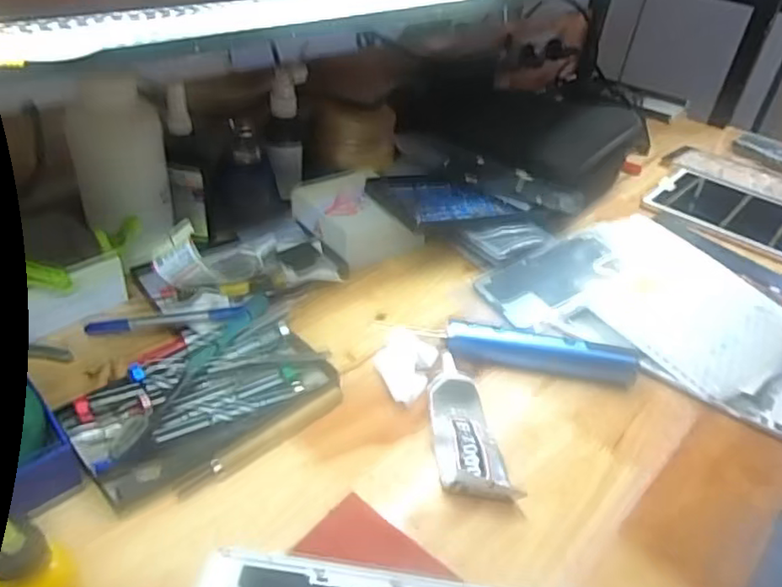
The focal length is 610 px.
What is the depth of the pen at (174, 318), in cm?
48.4
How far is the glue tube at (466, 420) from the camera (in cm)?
42.9
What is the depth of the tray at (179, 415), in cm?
43.2
